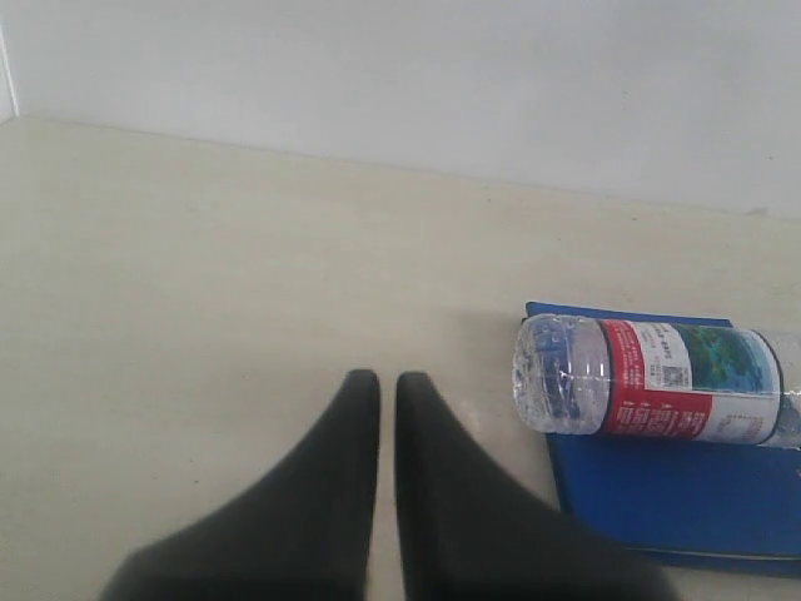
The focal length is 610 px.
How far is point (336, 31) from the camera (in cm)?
60.5
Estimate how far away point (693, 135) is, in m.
0.636
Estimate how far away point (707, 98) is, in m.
0.613
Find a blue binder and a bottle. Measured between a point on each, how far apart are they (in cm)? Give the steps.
Blue binder: at (691, 503), depth: about 31.7 cm
Bottle: at (591, 376), depth: about 30.0 cm
Gap in the image plane: about 8.8 cm
Depth gap = 31.7 - 30.0 = 1.7 cm
Distance = sqrt(gap in the image plane^2 + depth gap^2) = sqrt(8.8^2 + 1.7^2) = 9.0 cm
